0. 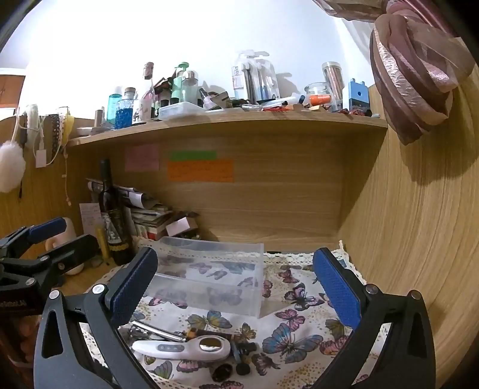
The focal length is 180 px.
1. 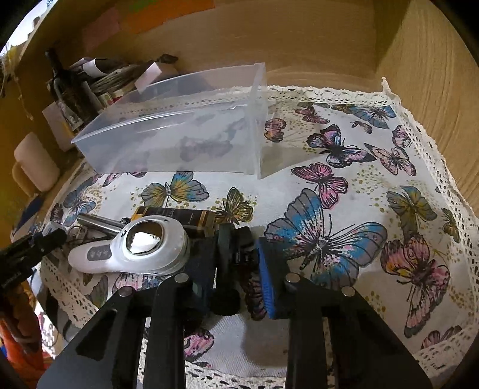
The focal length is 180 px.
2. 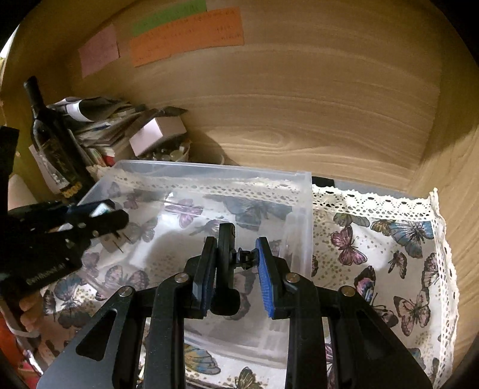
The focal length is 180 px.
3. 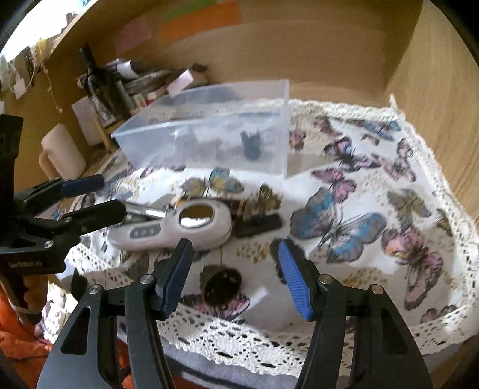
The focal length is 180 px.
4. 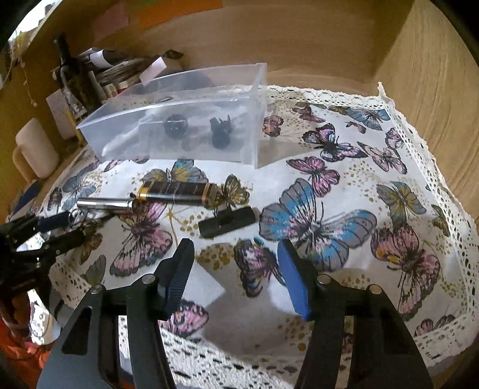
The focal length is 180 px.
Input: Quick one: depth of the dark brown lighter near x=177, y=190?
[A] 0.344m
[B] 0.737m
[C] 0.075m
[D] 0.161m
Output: [D] 0.161m
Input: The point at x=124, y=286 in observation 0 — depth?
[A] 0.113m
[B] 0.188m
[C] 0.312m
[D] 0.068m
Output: [D] 0.068m
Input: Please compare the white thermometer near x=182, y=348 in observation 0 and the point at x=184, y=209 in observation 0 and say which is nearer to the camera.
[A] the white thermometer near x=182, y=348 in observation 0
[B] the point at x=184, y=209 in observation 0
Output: [A] the white thermometer near x=182, y=348 in observation 0
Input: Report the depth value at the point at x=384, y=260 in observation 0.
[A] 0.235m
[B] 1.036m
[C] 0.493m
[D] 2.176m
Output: [A] 0.235m
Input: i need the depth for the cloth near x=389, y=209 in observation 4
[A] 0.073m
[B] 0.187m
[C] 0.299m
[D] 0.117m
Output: [D] 0.117m
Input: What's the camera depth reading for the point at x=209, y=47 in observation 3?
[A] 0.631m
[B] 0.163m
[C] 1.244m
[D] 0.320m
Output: [D] 0.320m
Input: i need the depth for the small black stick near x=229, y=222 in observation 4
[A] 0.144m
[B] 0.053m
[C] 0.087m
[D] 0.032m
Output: [A] 0.144m
